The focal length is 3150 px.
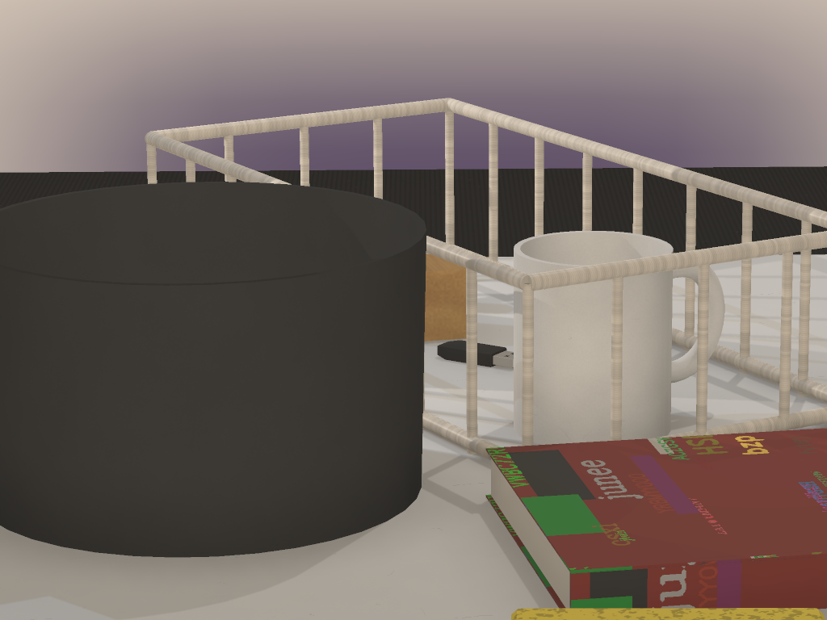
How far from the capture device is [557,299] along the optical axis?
4.641 ft

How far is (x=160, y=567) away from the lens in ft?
4.181

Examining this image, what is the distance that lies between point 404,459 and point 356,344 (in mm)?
69

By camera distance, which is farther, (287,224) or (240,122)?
(240,122)

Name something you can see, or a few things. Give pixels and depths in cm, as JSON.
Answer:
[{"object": "plug", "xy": [484, 353], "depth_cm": 156.6}, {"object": "mug", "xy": [588, 339], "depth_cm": 141.5}]

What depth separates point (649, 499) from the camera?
50.55 inches

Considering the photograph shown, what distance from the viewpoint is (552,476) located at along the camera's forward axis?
4.314 ft

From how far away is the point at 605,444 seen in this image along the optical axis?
4.461 feet

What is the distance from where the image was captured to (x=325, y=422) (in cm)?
129.0

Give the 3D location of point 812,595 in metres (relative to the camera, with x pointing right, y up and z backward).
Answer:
(0.154, -0.110, -1.218)

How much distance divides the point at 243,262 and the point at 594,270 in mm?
175

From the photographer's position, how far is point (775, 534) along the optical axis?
48.76 inches

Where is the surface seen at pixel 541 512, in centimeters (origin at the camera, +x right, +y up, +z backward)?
(5.2, -8.1, -126.9)

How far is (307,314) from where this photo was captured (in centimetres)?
127.3

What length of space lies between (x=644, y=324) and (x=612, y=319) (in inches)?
1.38

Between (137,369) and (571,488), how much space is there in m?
0.186

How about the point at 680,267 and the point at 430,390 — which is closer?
the point at 680,267
